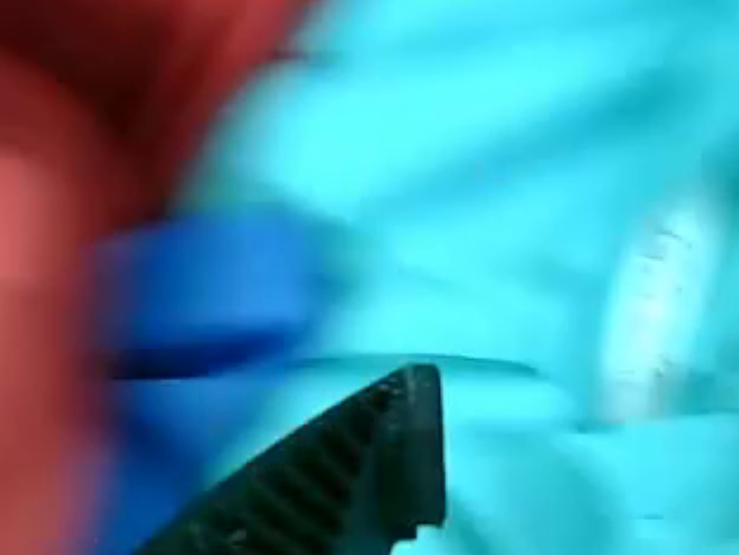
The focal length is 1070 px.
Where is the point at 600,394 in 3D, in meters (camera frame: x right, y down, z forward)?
(0.041, 0.021, 0.191)

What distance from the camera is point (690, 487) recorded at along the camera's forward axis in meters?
0.195

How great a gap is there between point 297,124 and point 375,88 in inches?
0.57

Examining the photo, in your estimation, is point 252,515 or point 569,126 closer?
point 252,515

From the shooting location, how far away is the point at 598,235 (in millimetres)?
183

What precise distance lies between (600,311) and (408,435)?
3.02 inches

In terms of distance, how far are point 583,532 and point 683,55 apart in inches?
3.50

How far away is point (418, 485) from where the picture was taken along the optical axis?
0.122m

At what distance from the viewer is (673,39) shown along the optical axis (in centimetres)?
17.1

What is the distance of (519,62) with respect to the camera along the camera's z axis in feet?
0.569

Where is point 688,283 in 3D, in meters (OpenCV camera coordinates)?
(0.055, 0.001, 0.183)

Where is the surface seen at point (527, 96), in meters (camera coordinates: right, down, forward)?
(0.026, -0.030, 0.174)

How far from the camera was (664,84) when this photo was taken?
0.567 feet

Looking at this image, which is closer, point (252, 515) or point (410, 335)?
point (252, 515)

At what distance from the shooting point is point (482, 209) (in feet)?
0.602

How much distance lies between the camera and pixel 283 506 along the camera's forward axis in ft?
0.349

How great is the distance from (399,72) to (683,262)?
59 mm

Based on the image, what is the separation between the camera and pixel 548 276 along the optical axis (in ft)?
0.611

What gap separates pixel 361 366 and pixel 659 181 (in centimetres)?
6.1

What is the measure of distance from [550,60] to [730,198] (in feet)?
0.129

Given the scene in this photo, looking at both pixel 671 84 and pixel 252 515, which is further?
pixel 671 84
